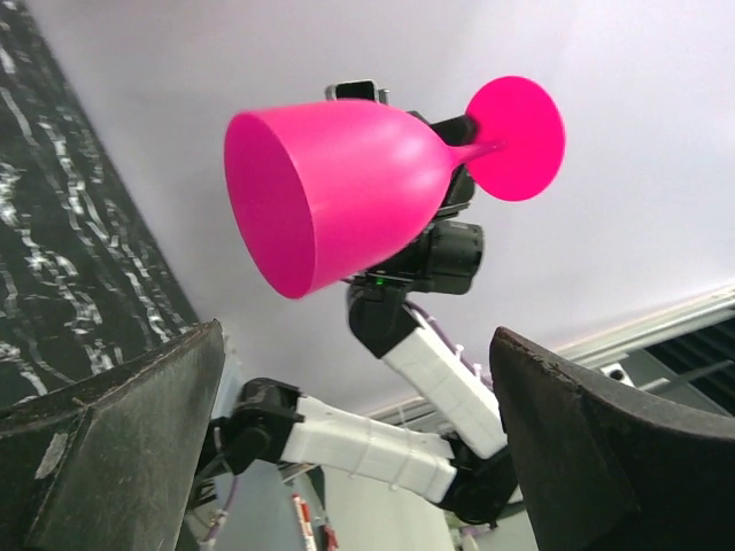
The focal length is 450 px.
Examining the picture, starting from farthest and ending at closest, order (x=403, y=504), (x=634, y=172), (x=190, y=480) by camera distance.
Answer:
1. (x=403, y=504)
2. (x=634, y=172)
3. (x=190, y=480)

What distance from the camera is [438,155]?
0.676 feet

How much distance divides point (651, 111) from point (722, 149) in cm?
15.6

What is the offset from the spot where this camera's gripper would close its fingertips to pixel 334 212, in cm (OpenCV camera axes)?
(-0.7, -4.3, 1.5)

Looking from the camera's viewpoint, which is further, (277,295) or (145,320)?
(277,295)

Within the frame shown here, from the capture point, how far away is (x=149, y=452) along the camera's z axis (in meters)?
0.10

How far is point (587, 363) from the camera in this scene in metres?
0.84

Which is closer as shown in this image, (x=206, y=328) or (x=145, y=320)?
(x=206, y=328)

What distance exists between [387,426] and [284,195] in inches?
16.60

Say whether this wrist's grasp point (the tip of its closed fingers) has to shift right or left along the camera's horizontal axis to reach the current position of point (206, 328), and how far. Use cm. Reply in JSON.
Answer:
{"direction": "left", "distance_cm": 4.4}

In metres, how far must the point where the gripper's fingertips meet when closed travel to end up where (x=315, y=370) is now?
0.70

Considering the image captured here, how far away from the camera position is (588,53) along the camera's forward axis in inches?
25.76

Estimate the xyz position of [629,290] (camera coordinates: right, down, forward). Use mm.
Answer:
(501, 23, 826)

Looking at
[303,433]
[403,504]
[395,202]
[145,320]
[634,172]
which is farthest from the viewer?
[403,504]

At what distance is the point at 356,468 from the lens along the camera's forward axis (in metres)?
0.51

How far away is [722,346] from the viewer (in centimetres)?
295.0

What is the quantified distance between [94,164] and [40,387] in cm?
32.3

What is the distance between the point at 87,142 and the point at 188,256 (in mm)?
214

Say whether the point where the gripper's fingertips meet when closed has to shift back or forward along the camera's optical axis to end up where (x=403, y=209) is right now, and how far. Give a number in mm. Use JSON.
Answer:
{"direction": "forward", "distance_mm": 37}

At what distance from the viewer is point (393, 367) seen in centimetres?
47.2

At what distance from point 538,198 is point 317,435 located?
518 millimetres

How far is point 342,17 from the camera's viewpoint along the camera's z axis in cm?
62.1

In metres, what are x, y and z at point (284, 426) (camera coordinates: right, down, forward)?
(-0.080, 0.157, 0.478)

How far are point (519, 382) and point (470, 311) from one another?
708 millimetres

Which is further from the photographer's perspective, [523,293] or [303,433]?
[523,293]

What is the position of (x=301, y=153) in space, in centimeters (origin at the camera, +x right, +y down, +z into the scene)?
(-2.0, -4.4, 15.9)

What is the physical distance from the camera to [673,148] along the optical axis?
0.73 m
